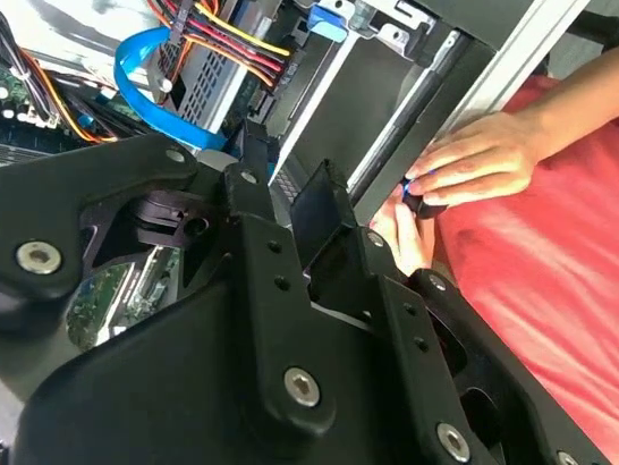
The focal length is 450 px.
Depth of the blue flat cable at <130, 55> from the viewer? approximately 0.176 metres
